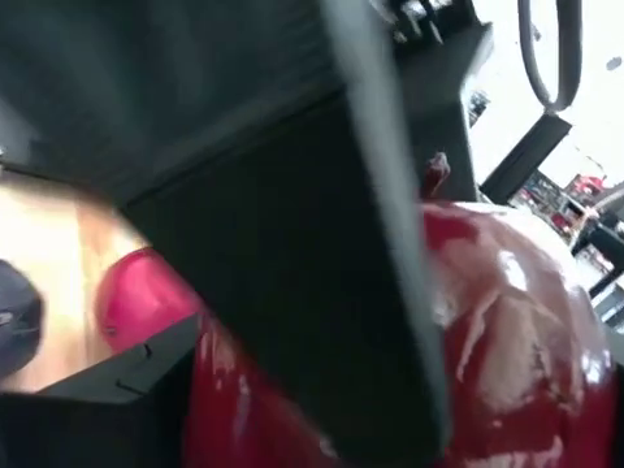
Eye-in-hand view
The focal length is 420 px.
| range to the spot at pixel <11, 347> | 8 in |
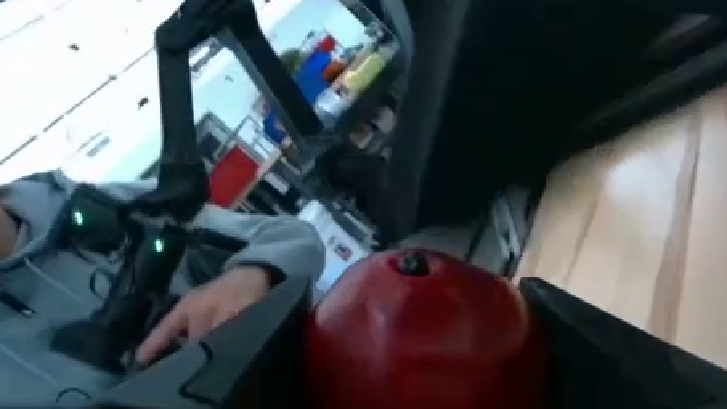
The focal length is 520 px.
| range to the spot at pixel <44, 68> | 134 in |
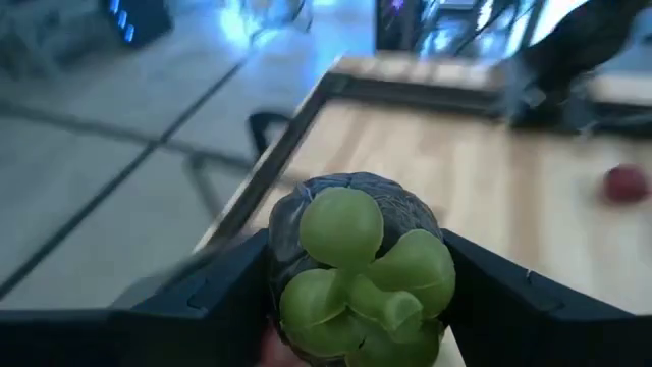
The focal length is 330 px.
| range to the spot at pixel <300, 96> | 86 in |
